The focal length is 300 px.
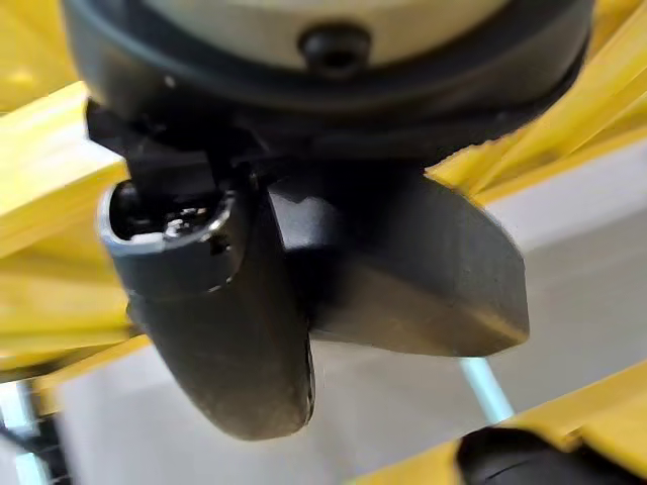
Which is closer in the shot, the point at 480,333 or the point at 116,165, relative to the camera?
the point at 480,333

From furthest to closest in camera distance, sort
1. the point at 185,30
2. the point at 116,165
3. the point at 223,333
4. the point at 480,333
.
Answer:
the point at 116,165, the point at 480,333, the point at 223,333, the point at 185,30

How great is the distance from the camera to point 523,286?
0.103 m

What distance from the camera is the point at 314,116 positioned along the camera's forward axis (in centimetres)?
5.0

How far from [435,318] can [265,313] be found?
0.046 metres

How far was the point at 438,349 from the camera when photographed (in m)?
0.092

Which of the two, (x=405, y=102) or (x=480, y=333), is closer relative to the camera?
(x=405, y=102)

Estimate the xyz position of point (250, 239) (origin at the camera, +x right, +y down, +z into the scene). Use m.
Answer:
(-0.014, -0.003, 0.057)

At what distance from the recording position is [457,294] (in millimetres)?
78

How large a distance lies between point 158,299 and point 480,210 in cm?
9.3

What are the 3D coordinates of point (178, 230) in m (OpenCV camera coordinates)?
(-0.025, -0.004, 0.053)

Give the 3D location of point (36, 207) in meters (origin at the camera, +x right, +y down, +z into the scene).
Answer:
(-0.142, -0.023, 0.151)

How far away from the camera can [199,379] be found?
70mm

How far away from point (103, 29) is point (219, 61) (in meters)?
0.016

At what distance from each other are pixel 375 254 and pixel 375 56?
0.126 ft

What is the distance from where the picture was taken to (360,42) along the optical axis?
0.043 metres

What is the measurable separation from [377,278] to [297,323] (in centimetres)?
2.2

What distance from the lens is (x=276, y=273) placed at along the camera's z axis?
0.065 m

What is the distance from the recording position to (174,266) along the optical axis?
0.170 ft

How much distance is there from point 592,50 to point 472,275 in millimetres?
255

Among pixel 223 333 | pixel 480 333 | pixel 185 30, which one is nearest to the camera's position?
pixel 185 30

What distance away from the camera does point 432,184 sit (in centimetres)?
8.5

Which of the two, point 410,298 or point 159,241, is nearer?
point 159,241
